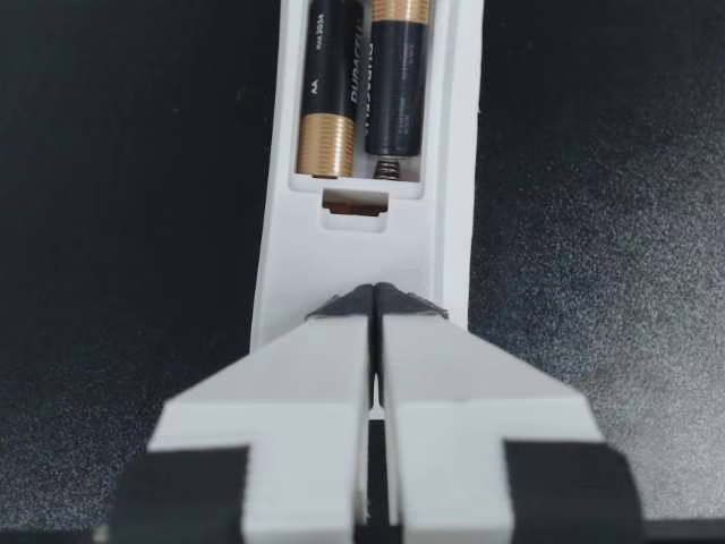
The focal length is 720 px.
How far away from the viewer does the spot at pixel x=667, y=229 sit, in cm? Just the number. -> 19.5
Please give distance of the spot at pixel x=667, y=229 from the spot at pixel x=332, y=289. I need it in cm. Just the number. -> 9.6
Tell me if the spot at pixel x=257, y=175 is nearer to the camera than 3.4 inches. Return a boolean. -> false
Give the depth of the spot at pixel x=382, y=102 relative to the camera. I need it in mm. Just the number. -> 176
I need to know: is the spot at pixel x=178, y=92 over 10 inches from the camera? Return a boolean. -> false
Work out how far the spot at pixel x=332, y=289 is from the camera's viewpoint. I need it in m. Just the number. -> 0.159
